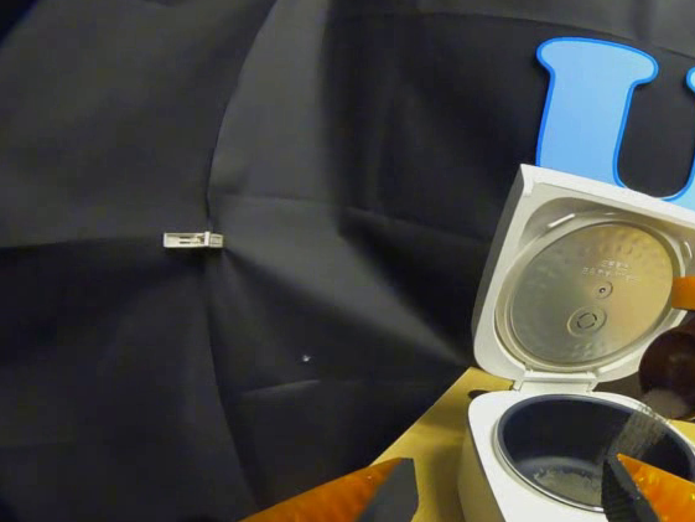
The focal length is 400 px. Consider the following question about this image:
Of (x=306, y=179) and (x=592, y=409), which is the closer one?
(x=592, y=409)

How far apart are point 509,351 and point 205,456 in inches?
24.82

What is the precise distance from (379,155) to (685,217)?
0.46 m

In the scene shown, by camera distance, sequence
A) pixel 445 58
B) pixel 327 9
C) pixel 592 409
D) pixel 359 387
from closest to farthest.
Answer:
pixel 592 409 → pixel 445 58 → pixel 327 9 → pixel 359 387

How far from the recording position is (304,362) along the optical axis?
75.0 cm

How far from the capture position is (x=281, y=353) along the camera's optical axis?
73.0cm

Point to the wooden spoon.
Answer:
(686,366)

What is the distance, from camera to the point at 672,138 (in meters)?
0.36

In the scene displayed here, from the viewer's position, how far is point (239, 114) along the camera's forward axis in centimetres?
61.3

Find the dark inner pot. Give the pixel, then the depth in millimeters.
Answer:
[575,456], 366 millimeters

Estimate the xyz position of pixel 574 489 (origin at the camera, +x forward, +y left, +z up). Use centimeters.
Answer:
(32.1, -22.4, -29.3)

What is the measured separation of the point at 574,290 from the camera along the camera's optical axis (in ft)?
1.08

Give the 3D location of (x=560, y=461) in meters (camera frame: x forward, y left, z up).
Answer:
(0.371, -0.233, -0.279)

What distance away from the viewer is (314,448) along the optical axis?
774mm

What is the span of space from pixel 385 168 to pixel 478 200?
16.5cm

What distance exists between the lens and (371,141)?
62.5 cm

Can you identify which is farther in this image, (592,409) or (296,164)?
(296,164)

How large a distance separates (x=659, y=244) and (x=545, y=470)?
0.32 metres

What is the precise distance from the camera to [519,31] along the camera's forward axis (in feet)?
1.45
